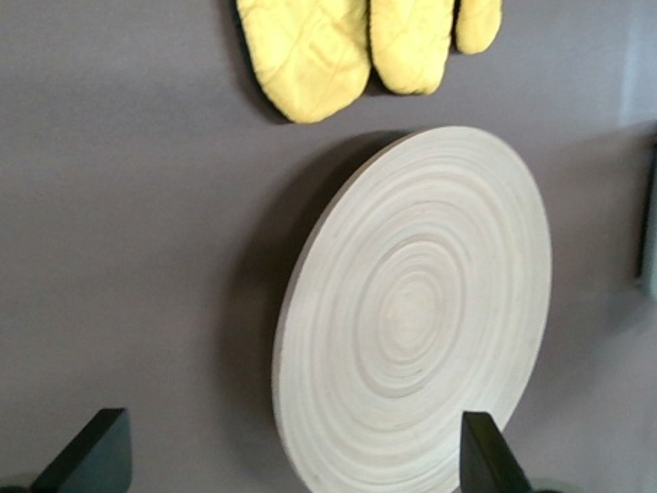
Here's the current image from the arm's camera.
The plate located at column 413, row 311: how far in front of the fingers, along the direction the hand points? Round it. 11 inches
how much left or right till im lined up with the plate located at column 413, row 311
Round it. 3 inches right
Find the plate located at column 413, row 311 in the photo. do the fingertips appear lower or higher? lower
